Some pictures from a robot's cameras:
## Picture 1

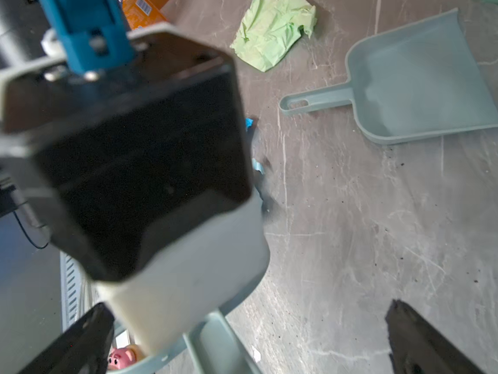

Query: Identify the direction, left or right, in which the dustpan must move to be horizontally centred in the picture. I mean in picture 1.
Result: left
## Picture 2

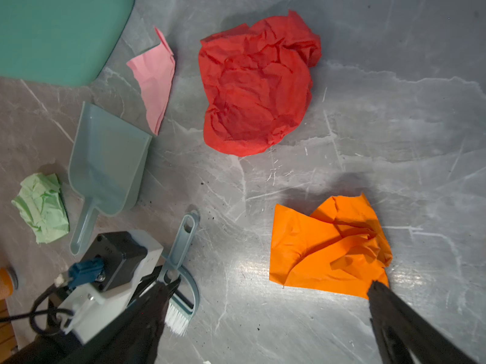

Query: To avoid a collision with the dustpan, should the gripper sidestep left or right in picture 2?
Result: right
